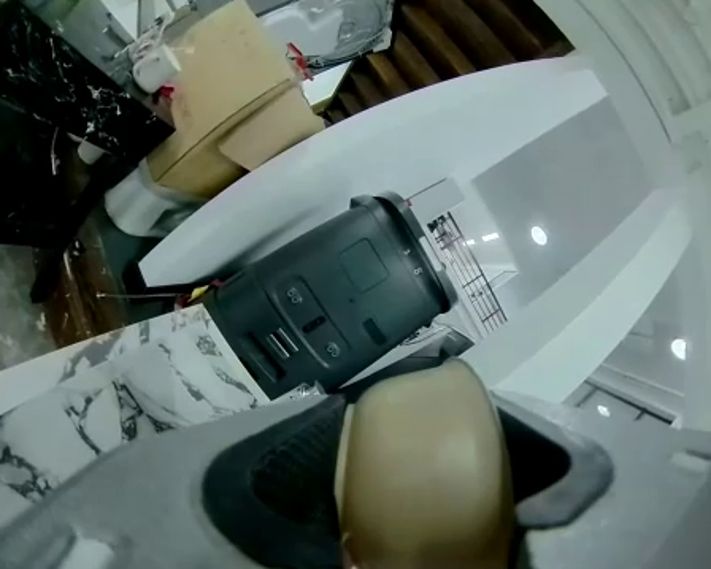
> Estimate, in the real 3D scene, the distance from the surface at (448, 192) to the surface at (381, 290). [feet] A rough figure will do.
5
> Distance of the surface at (372, 73) from the lens, in feet? A rough figure will do.
6
> the surface at (351, 72) further than 10 feet from cam
no
